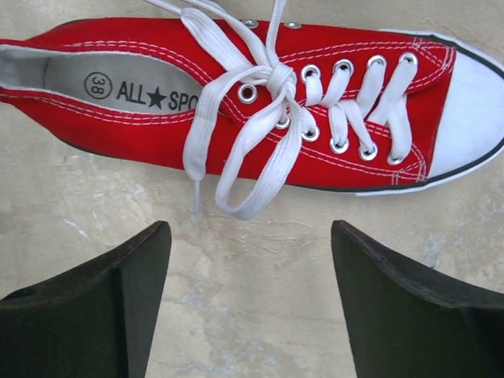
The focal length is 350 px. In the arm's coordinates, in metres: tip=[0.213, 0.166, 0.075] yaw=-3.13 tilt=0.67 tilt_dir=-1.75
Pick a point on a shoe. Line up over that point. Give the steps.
Shoe: pixel (366, 112)
Where the gripper would land: (234, 189)
Gap right in the image ≈ 0.063 m
Gap up in the image ≈ 0.046 m
Image right, in the arm's axes = (cos(yaw), sin(yaw)) = (cos(-3.13), sin(-3.13)) = (-1.000, -0.012)
Image up, in the arm's axes = (-sin(yaw), cos(yaw)) = (0.012, -1.000)
Move = gap right * image right + gap up * image up = 0.063 * (-1.000, -0.012) + 0.046 * (0.012, -1.000) = (-0.062, -0.047) m
Goal = tip + move = (0.213, 0.166) + (-0.062, -0.047) = (0.151, 0.119) m
Length of the move = sqrt((-0.062)^2 + (-0.047)^2) = 0.078 m
Lined up before moving (within 0.02 m)? 0.078 >= 0.02, so no
